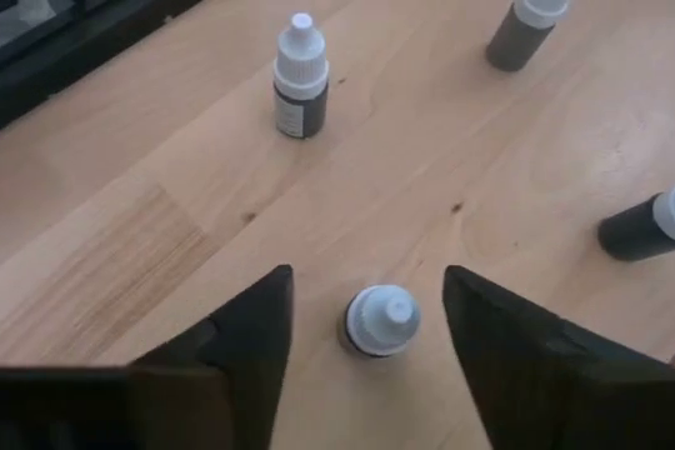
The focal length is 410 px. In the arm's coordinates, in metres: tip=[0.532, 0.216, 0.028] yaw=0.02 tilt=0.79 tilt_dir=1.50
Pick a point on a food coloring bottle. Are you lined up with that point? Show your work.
Food coloring bottle: pixel (380, 321)
Spot straight below the gripper: (364, 292)
Error right in the image ≈ 0.002 m
Error up in the image ≈ -0.010 m
Image right, in the arm's axes = (cos(yaw), sin(yaw)) = (cos(0.02), sin(0.02)) = (1.000, 0.020)
Image up, in the arm's axes = (-sin(yaw), cos(yaw)) = (-0.020, 1.000)
Move = error right × image right + error up × image up = 0.002 × (1.000, 0.020) + (-0.010) × (-0.020, 1.000) = (0.002, -0.010) m
Goal = tip + move = (0.532, 0.216) + (0.002, -0.010) = (0.534, 0.206) m
Length of the move = √(0.002² + (-0.010)²) = 0.010 m
Lined up (within 0.02 m)? 0.010 < 0.02, so yes
